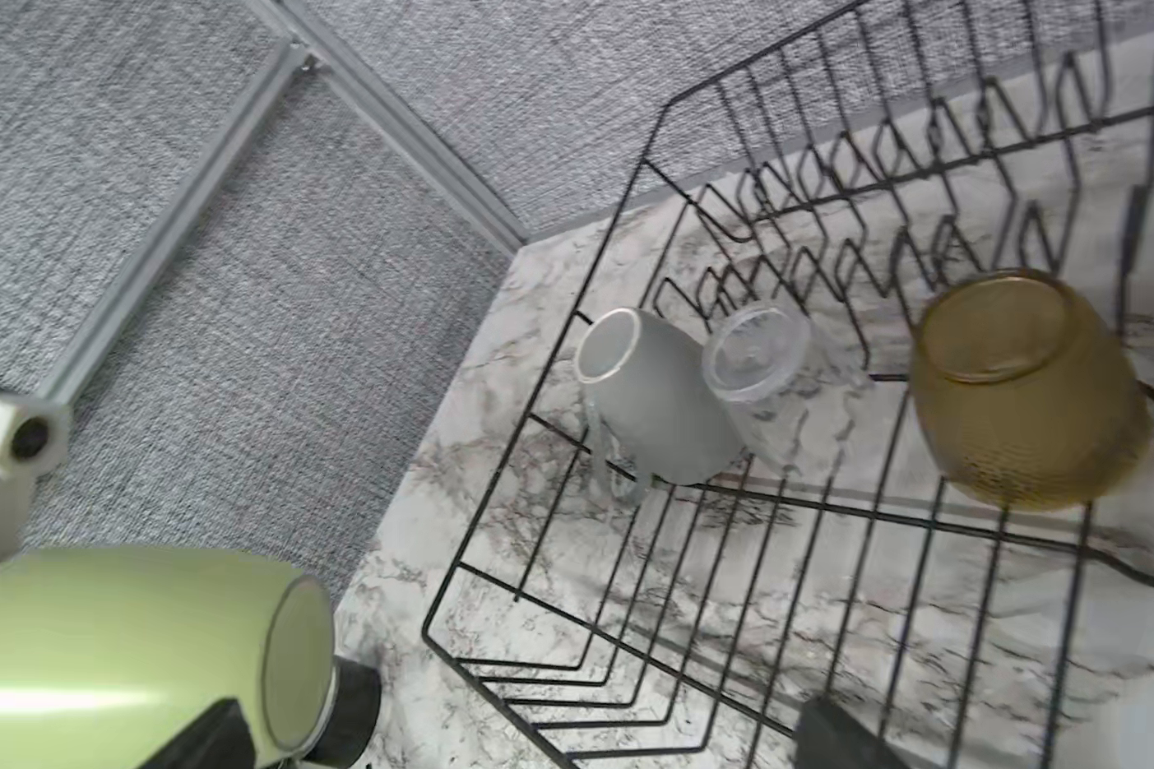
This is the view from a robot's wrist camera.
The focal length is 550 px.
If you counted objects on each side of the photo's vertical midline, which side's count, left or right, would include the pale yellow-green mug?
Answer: left
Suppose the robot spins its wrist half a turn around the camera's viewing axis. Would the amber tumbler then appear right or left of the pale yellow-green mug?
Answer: left
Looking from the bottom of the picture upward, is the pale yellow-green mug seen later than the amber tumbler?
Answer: no
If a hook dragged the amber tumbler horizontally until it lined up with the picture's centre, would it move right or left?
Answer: left
